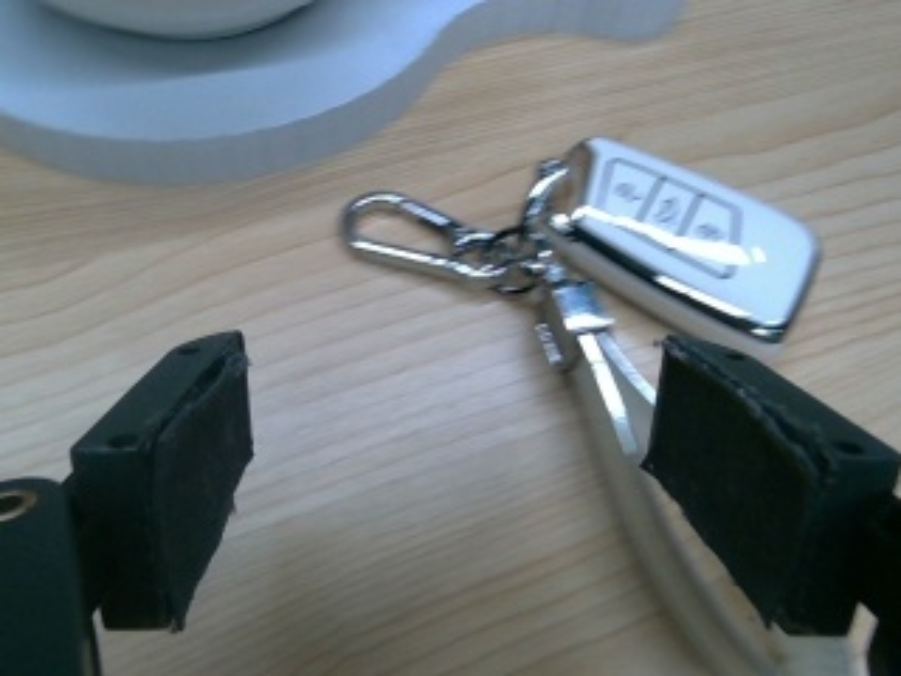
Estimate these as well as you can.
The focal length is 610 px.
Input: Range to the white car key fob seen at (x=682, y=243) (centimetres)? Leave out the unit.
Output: 14.6
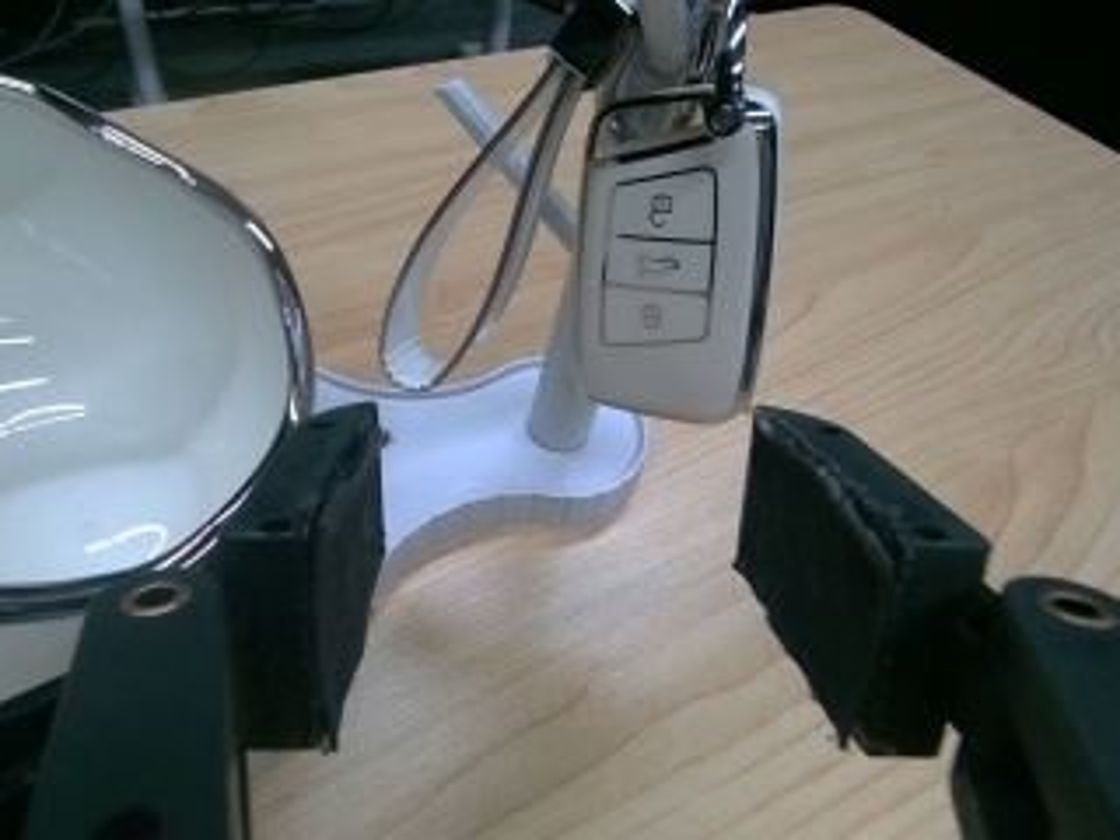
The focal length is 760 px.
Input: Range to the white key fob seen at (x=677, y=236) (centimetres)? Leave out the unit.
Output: 14.4
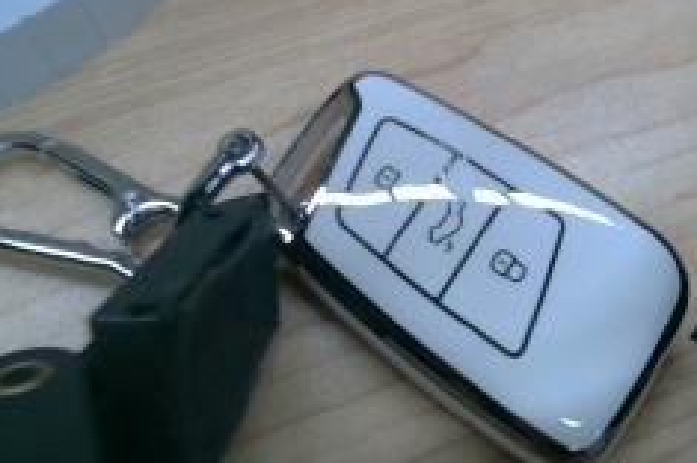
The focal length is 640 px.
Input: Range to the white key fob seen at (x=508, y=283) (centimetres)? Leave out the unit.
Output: 9.6
